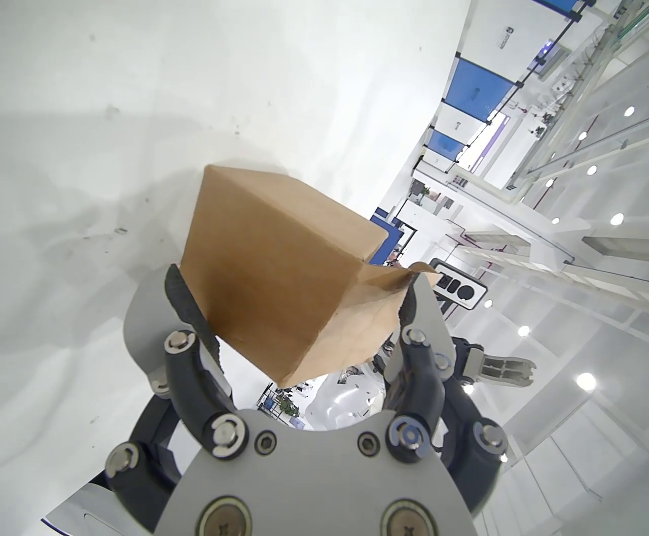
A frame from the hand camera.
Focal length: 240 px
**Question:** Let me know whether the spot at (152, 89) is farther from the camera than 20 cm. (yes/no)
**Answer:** No

